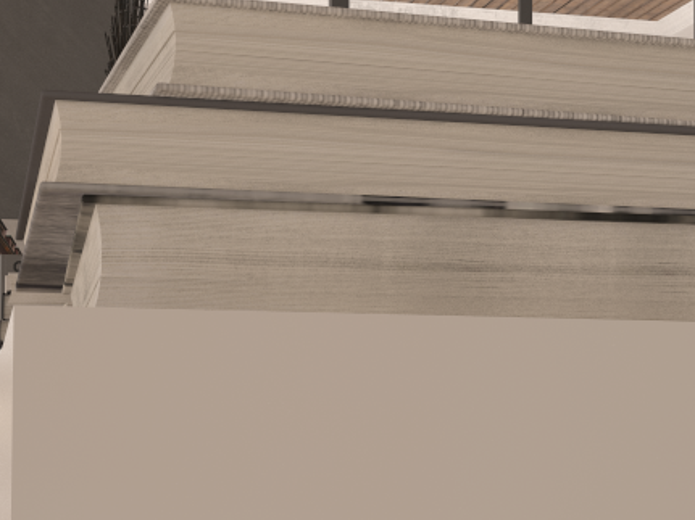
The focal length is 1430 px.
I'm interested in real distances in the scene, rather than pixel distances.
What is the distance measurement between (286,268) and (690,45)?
119mm

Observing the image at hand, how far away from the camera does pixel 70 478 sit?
298 millimetres

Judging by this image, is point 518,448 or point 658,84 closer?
point 518,448

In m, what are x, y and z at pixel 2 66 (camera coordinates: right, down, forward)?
(-0.56, -0.31, 2.34)

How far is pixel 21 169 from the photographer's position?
2331 millimetres

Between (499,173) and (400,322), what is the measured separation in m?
0.05

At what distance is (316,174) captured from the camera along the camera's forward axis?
0.34 m

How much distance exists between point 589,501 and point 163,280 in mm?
111

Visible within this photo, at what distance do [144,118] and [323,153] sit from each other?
0.04 meters

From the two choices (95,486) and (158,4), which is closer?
(95,486)

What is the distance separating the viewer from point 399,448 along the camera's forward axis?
317mm

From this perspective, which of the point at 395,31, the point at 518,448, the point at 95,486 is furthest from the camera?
the point at 395,31

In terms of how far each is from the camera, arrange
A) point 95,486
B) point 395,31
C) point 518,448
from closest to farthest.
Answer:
point 95,486 < point 518,448 < point 395,31

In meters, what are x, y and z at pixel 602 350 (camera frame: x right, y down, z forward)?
(0.06, 0.02, 0.33)

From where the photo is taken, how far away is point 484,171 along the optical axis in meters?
0.35

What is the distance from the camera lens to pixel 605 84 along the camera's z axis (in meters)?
0.36

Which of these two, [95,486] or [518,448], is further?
[518,448]

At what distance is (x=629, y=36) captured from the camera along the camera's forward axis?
0.36 meters

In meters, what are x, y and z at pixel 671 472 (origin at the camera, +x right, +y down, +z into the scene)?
(0.08, 0.05, 0.33)

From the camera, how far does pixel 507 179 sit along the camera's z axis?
1.15 ft

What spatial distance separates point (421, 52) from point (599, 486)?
0.37 ft

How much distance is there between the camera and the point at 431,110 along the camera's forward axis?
346mm

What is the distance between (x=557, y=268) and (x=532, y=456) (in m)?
0.05
